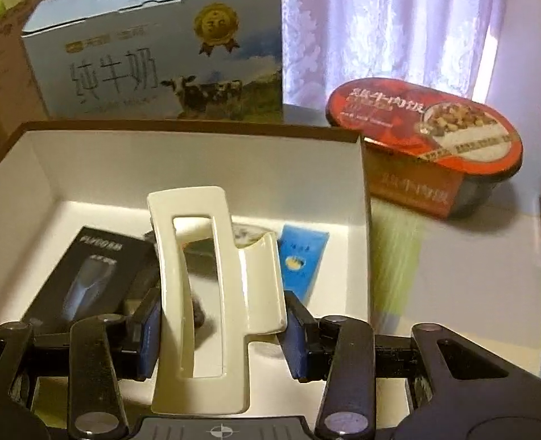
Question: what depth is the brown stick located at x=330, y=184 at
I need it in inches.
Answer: Brown stick not found.

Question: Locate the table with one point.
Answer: x=466, y=276

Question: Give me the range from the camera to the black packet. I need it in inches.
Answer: ~13.1 inches.

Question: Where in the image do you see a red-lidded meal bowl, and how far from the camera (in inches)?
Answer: x=432, y=145, 14.6 inches

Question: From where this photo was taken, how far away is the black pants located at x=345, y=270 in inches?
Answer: Can't see any black pants.

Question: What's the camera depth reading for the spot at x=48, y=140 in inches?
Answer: ~15.4 inches.

